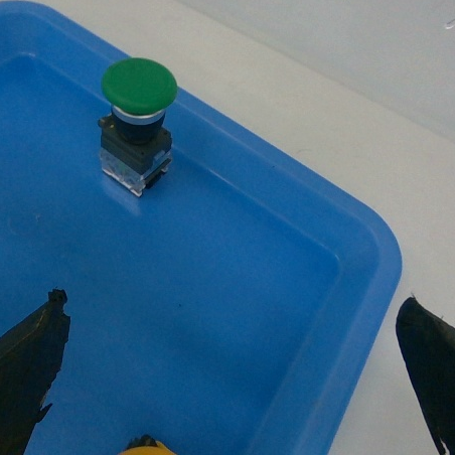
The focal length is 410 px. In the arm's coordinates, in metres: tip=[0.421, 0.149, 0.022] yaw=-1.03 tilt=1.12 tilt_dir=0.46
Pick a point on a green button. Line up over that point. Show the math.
Green button: at (139, 84)
Spot straight below the gripper: (177, 405)
Error right in the picture ~ -0.034 m
Error up in the picture ~ 0.131 m
Picture right, in the arm's axes = (cos(yaw), sin(yaw)) = (cos(-1.03), sin(-1.03)) = (0.515, -0.857)
Picture up, in the arm's axes = (-sin(yaw), cos(yaw)) = (0.857, 0.515)
Move = error right * picture right + error up * picture up = -0.034 * (0.515, -0.857) + 0.131 * (0.857, 0.515) = (0.095, 0.097) m
Target = tip + move = (0.421, 0.149) + (0.095, 0.097) = (0.516, 0.246) m
Length of the move = sqrt(0.095**2 + 0.097**2) = 0.136 m
Lined up before moving (within 0.02 m)? 0.136 >= 0.02, so no
